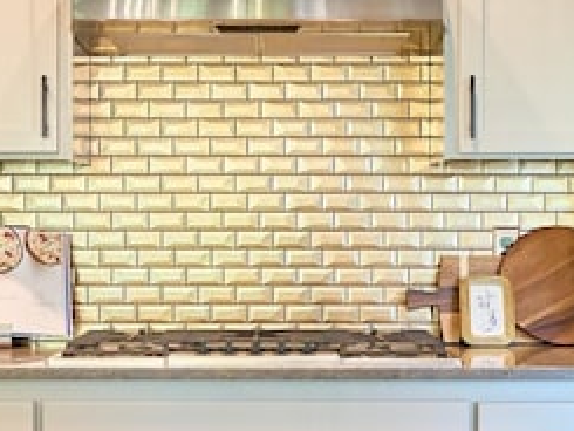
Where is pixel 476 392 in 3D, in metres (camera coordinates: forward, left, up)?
(2.71, -0.39, -0.37)

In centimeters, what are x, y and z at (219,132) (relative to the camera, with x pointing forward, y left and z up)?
(333, 17, 21)

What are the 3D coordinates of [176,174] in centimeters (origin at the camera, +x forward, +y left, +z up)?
(332, 28, 10)

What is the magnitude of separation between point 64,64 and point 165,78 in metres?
0.38

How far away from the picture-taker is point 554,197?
11.0 ft

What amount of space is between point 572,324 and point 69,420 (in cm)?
133

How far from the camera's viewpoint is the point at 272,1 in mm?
2869

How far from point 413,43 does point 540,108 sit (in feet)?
1.17

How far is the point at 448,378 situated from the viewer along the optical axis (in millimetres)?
2699

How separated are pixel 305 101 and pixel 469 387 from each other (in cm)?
97

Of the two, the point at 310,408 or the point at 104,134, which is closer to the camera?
the point at 310,408

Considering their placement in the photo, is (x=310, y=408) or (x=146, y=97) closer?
(x=310, y=408)

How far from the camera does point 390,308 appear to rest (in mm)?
3350

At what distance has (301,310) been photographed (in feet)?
11.0

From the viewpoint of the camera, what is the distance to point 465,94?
3.06 meters

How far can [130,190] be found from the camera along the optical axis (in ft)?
10.8

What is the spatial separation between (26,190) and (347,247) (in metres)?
0.83

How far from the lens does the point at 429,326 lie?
10.9ft

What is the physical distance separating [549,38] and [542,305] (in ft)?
2.22

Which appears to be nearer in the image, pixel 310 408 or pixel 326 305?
pixel 310 408

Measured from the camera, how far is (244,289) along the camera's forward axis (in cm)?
333
